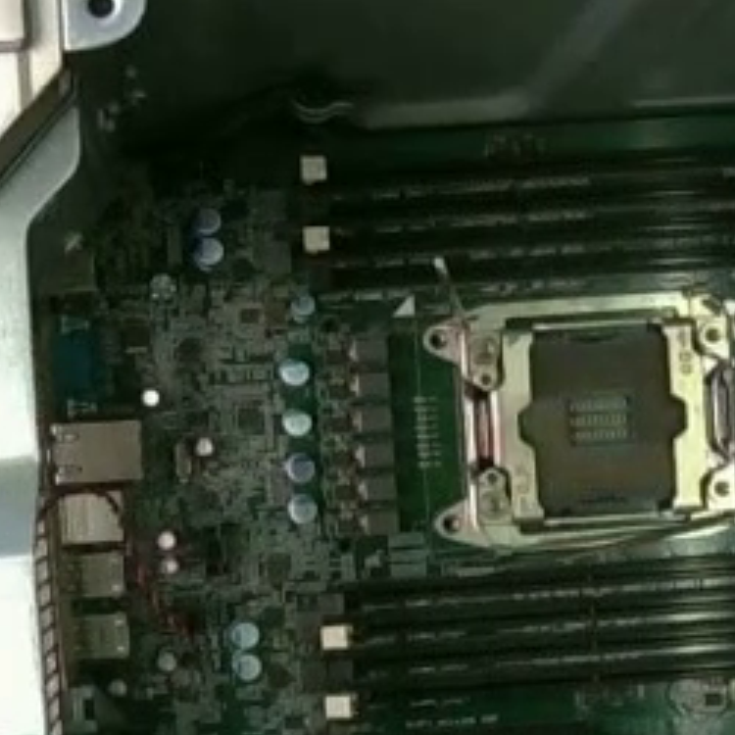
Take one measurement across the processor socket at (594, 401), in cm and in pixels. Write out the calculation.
Real size ≈ 7.5 cm
Edges: (588, 297), (604, 543)
Size in pixels = √((604 - 588)² + (543 - 297)²) = 247 px
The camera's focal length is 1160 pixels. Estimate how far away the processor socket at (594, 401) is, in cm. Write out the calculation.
Depth = focal length · real size / size in pixels = 1160 · 7.5 / 247 = 35.2 cm
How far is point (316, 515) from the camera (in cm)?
35.3
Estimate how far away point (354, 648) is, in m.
0.349
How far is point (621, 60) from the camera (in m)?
0.307
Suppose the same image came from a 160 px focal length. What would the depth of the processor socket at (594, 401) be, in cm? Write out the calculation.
Depth = focal length · real size / size in pixels = 160 · 7.5 / 247 = 4.9 cm
